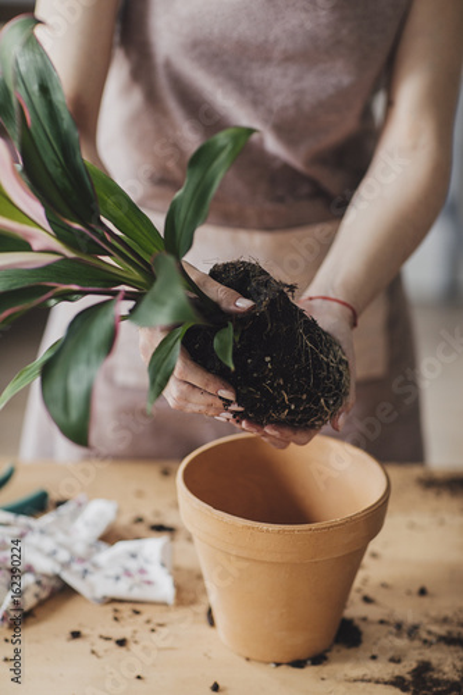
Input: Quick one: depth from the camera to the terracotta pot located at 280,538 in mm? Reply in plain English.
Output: Looks like 903 mm.
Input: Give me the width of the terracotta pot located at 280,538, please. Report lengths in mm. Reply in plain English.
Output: About 181 mm.
